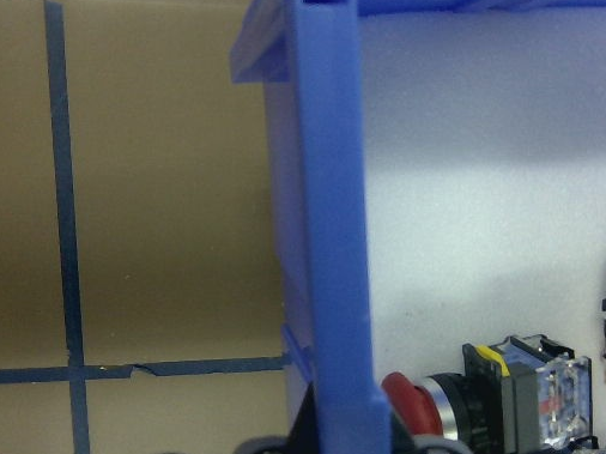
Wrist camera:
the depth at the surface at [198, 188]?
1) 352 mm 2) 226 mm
1)
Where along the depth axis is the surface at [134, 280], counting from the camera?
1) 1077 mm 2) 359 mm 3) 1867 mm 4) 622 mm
2)
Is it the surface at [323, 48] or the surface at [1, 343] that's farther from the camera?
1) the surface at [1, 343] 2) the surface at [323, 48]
1)
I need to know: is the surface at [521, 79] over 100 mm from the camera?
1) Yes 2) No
1)
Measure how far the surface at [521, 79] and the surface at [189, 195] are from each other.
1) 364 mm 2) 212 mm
2)
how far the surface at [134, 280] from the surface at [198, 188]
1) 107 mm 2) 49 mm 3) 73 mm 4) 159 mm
3)
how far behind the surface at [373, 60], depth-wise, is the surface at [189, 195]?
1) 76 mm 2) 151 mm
2)
